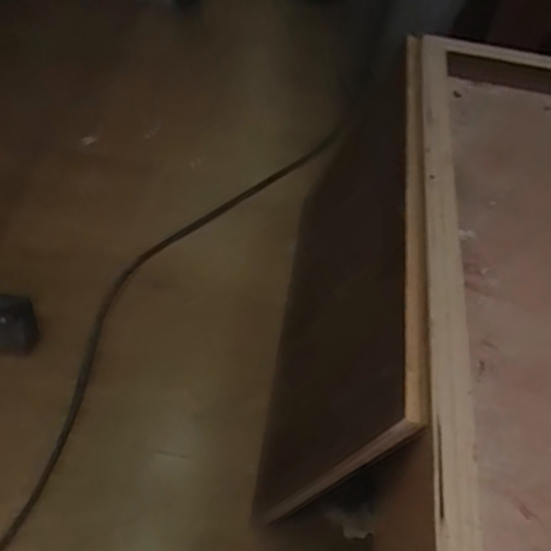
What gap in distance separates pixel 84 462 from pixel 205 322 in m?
0.284

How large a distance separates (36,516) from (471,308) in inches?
23.33

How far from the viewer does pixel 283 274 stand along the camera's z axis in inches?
40.32

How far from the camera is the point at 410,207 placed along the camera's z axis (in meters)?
0.596

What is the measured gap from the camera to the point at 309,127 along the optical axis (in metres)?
1.501

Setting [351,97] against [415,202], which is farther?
[351,97]

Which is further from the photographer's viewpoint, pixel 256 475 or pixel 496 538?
pixel 256 475

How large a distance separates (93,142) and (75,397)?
482 millimetres

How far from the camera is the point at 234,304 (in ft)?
3.215

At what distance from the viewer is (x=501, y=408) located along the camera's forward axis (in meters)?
0.510

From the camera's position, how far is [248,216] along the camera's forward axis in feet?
3.544

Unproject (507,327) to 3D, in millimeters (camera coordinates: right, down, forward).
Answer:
(230, 51, 567)

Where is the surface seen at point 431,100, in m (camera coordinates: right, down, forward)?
(0.191, -0.215, 0.700)

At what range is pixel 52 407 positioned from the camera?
0.800m

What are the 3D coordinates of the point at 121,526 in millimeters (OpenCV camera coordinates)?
(-201, 328, 744)

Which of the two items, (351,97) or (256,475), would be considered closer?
(256,475)

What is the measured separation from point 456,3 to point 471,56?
308 millimetres

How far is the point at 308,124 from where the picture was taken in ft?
4.898

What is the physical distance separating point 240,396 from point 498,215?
46.4 cm

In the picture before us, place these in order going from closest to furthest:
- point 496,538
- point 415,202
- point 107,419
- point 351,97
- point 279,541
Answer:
point 496,538 < point 415,202 < point 279,541 < point 107,419 < point 351,97

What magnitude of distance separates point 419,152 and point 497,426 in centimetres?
32.0

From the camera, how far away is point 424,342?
20.06 inches

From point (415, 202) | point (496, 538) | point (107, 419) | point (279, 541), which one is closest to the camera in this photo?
point (496, 538)
